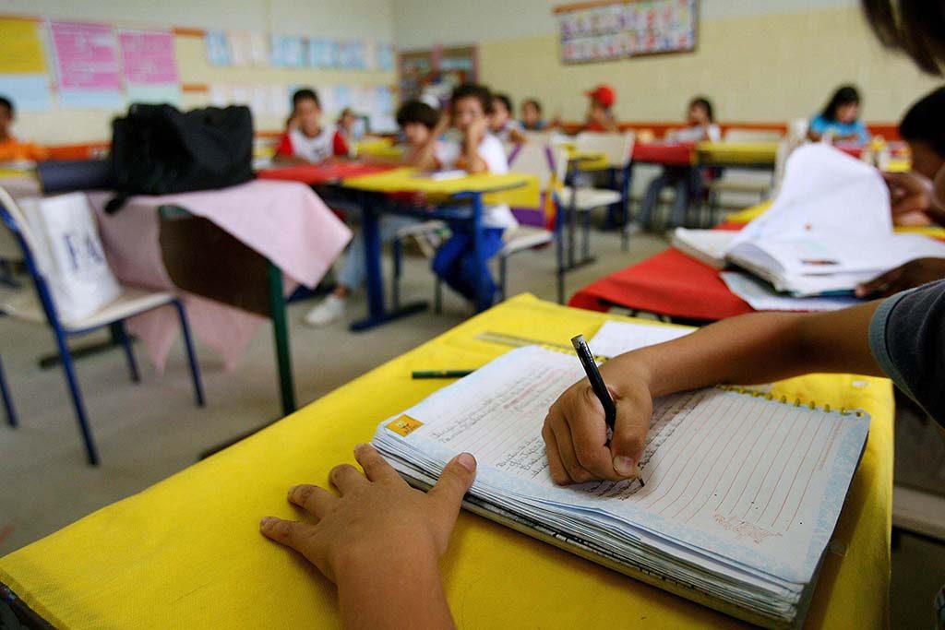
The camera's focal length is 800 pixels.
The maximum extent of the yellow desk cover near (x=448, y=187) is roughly sixty-four centimetres.
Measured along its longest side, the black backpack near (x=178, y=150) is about thirty-four centimetres.
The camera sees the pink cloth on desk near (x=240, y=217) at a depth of one hundred ninety centimetres.
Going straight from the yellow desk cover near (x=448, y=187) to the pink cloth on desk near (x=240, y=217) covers seventy-seven centimetres.
